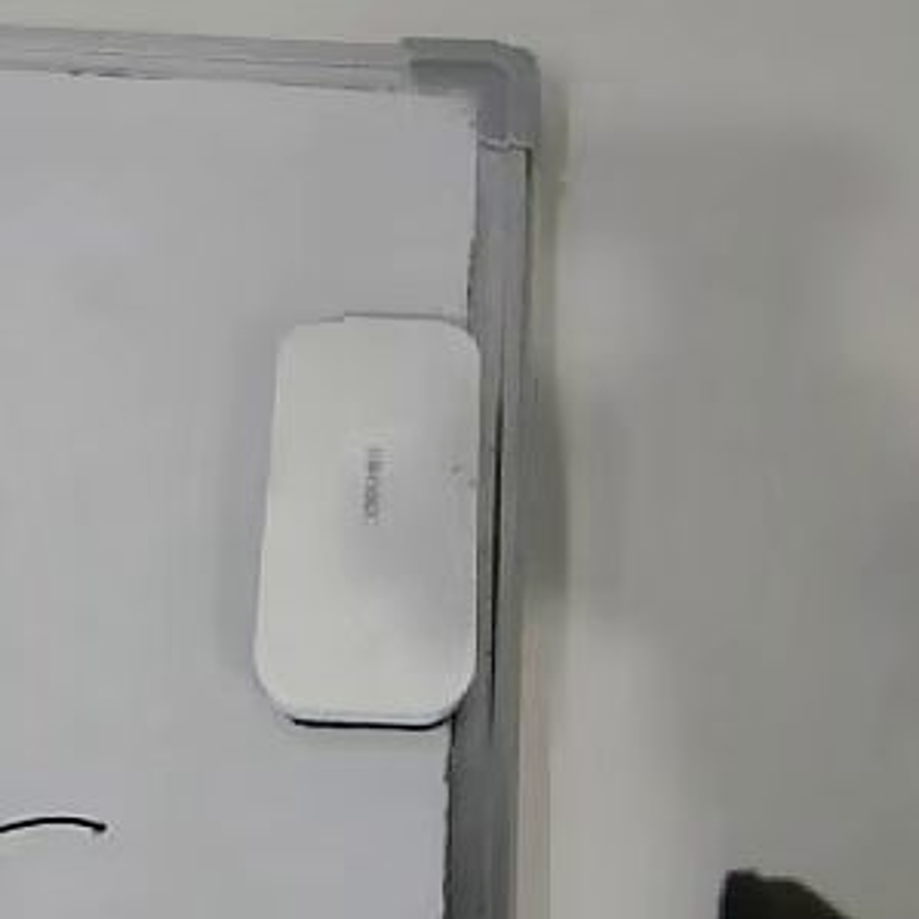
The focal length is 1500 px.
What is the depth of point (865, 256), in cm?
50.9
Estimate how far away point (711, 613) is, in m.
0.454
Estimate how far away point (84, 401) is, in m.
0.479
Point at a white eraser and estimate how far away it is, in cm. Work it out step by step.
Position in the image: (367, 597)
Edge pixels: (264, 519), (473, 523)
Apparent size = √((473 − 264)² + (523 − 519)²) = 209 px
Physical size ≈ 6.0 cm
Distance = focal length × physical size / apparent size = 1500 × 6.0 / 209 = 43.1 cm
